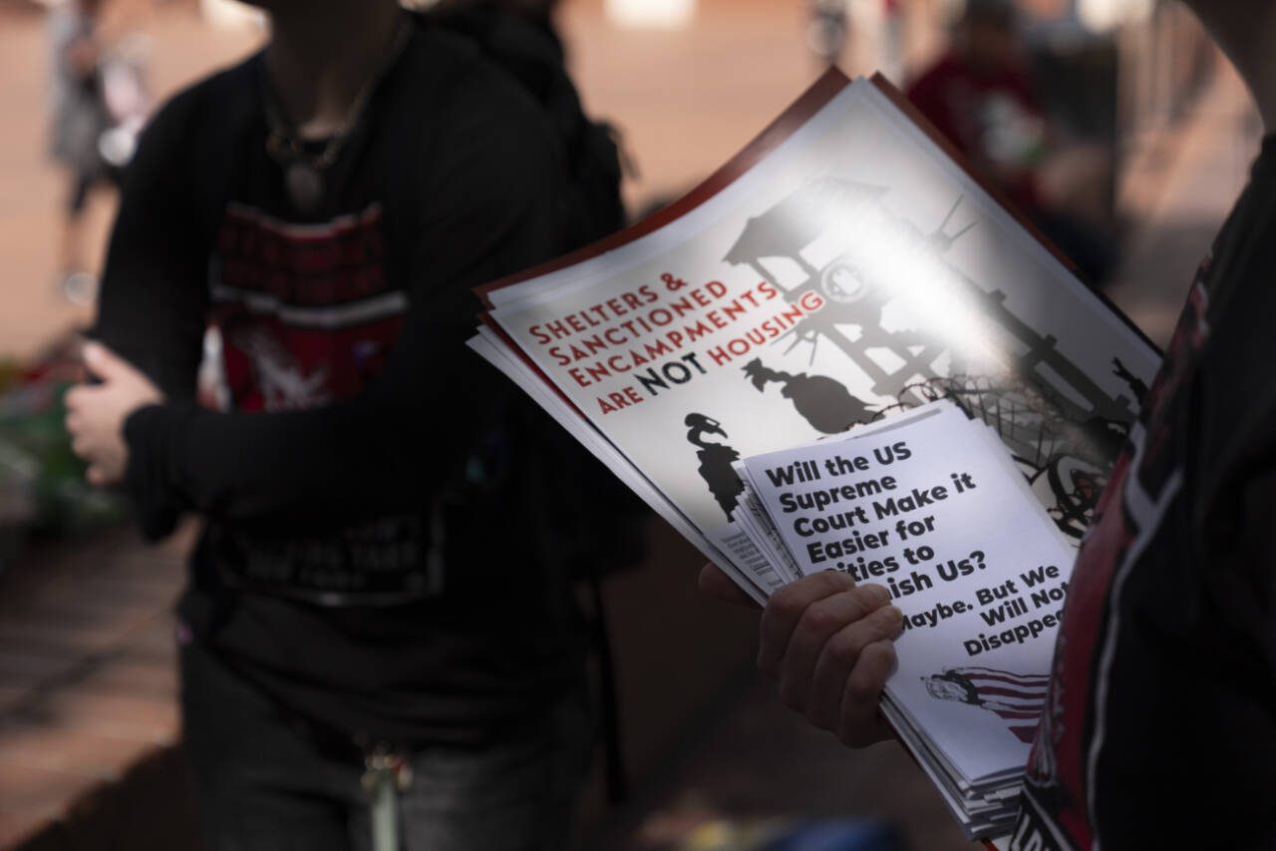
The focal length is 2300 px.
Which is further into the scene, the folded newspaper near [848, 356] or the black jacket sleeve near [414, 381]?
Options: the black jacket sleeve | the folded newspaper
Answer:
the black jacket sleeve
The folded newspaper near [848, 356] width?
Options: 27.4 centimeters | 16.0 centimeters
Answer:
27.4 centimeters
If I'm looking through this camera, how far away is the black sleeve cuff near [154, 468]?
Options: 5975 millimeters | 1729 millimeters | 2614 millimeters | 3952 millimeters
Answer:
1729 millimeters
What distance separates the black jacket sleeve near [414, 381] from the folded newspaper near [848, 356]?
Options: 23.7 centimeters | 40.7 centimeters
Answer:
40.7 centimeters
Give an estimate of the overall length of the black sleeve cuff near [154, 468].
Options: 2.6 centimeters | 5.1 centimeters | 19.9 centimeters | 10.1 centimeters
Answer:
10.1 centimeters
